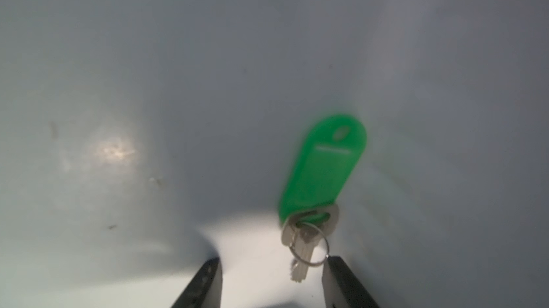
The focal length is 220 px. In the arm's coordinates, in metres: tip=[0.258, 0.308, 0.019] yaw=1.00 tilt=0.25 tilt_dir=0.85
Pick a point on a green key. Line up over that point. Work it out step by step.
Green key: at (323, 171)
Where the gripper would land: (275, 273)
Error right in the image ≈ 0.017 m
Error up in the image ≈ 0.048 m
Image right, in the arm's axes = (cos(yaw), sin(yaw)) = (cos(1.00), sin(1.00)) = (0.540, 0.841)
Image up, in the arm's axes = (-sin(yaw), cos(yaw)) = (-0.841, 0.540)
Move = error right × image right + error up × image up = 0.017 × (0.540, 0.841) + 0.048 × (-0.841, 0.540) = (-0.031, 0.040) m
Goal = tip + move = (0.258, 0.308) + (-0.031, 0.040) = (0.227, 0.348) m
Length of the move = √((-0.031)² + 0.040²) = 0.051 m
Lined up already (within 0.02 m)? 0.051 ≥ 0.02, so no
